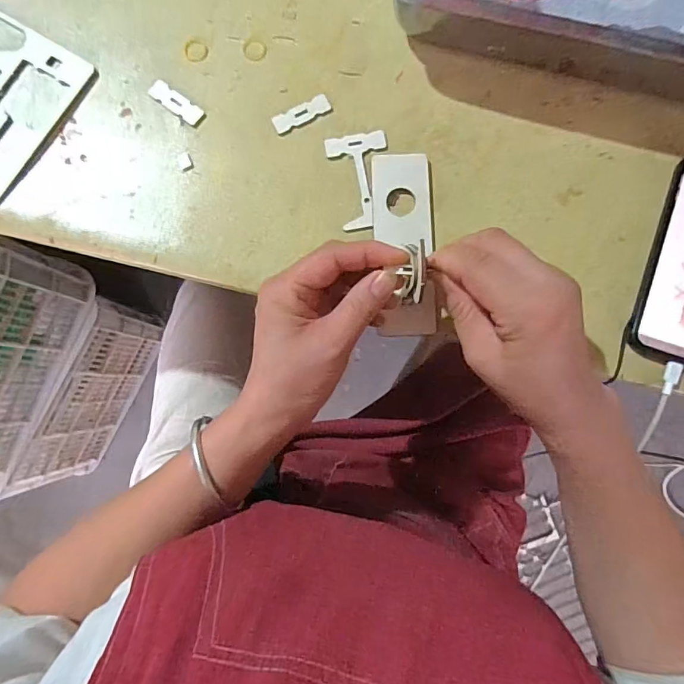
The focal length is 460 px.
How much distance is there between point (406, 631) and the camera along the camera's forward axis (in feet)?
0.711

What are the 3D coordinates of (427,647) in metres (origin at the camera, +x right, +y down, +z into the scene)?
(0.039, 0.139, 0.211)

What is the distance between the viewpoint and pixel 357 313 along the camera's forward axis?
295 mm

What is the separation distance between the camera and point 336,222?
37.3 centimetres

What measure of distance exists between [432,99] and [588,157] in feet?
0.446

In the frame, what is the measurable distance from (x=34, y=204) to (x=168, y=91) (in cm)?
14.3

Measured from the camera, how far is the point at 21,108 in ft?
1.270

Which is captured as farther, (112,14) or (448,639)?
(112,14)

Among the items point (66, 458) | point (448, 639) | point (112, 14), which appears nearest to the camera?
point (448, 639)

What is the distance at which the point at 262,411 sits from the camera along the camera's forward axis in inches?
11.51

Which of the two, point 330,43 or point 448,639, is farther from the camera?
point 330,43

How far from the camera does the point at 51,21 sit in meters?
0.398

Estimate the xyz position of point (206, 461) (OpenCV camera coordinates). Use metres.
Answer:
(-0.087, 0.076, 0.297)

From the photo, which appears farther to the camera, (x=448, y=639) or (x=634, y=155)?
(x=634, y=155)

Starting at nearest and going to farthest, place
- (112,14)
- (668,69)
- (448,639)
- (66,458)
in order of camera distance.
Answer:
(448,639), (668,69), (112,14), (66,458)

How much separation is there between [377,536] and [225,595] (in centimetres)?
9.5

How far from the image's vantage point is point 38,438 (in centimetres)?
82.2

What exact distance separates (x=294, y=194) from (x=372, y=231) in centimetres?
7.2

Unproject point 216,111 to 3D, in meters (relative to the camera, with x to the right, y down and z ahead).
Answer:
(-0.104, -0.192, 0.386)

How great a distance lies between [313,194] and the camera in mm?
378

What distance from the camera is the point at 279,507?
29.5 centimetres

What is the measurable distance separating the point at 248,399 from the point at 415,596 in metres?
0.147

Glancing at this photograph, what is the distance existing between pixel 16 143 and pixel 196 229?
0.167 metres
